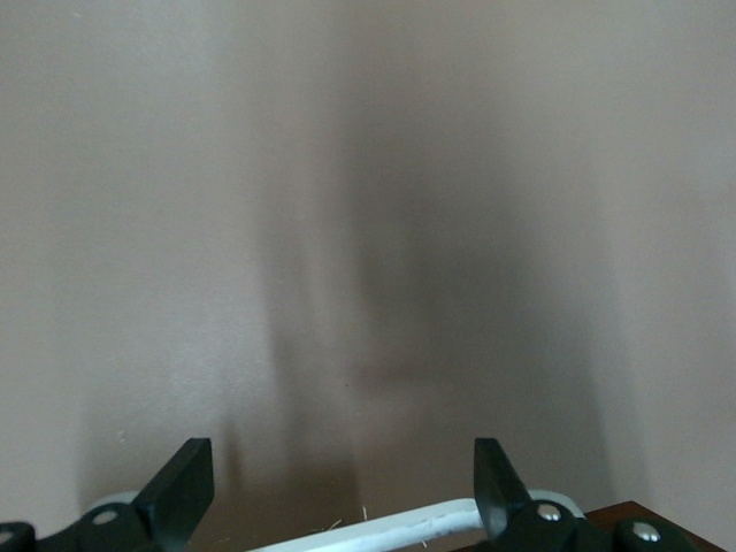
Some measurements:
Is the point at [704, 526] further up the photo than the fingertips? No.
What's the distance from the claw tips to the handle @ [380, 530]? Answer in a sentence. Measured at the fingertips, my distance to the handle @ [380, 530] is 3.5 centimetres.
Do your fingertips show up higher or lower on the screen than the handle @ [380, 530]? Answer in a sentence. In the photo, the fingertips appear higher than the handle @ [380, 530].
